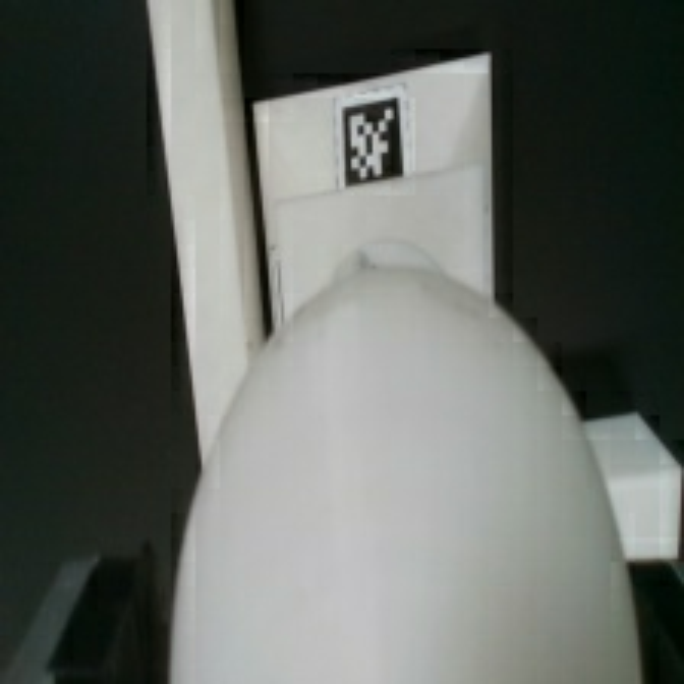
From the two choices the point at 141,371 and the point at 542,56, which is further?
the point at 141,371

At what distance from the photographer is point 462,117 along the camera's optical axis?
0.171 m

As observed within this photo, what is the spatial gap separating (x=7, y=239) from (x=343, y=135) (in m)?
0.140

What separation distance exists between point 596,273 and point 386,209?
4.30 inches

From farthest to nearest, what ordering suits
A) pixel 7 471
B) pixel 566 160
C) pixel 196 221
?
pixel 7 471 > pixel 566 160 > pixel 196 221

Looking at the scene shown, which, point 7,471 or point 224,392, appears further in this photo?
point 7,471

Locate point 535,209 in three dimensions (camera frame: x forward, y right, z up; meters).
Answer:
(0.188, 0.073, 0.028)

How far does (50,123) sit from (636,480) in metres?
0.231

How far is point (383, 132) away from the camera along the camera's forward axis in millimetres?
170

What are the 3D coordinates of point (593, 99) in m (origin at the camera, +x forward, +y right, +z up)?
(0.181, 0.092, 0.050)

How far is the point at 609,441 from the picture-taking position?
0.190 m

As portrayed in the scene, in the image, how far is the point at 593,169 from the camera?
185 millimetres

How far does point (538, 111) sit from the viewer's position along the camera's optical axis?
0.182 m

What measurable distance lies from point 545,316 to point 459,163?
2.16 inches

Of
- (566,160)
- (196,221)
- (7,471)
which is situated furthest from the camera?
(7,471)

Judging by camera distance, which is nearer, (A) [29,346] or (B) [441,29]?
(B) [441,29]

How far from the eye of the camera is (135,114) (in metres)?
0.187

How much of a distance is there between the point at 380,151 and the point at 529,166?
0.061 meters

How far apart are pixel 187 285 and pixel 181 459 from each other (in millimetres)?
59

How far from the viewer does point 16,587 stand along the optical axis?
0.220m

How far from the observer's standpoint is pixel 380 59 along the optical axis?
18.1 cm

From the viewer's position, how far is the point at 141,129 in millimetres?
188

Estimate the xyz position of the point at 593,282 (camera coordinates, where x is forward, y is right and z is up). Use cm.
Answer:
(19.2, 9.8, 1.2)
